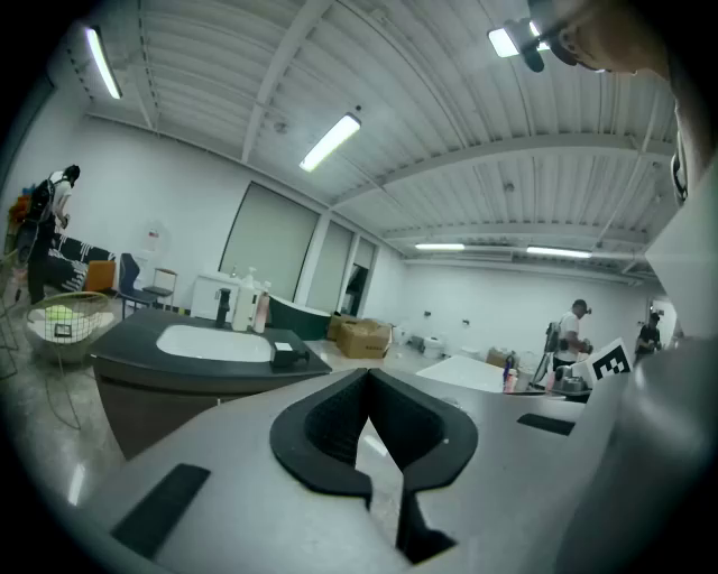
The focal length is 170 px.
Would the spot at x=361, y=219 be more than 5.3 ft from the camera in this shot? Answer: yes
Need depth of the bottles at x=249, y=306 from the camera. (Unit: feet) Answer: 2.4
